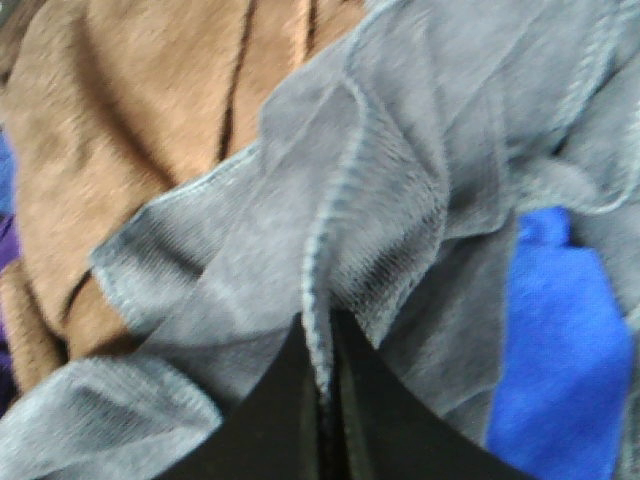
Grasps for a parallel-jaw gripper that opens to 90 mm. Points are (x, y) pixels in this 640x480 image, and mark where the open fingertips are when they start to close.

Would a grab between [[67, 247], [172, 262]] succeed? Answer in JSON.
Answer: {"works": true}

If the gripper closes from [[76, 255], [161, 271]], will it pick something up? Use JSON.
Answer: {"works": true}

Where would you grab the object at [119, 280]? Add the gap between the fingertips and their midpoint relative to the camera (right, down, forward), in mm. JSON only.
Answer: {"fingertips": [[70, 265], [167, 270]], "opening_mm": 29, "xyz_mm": [-57, 14, 142]}

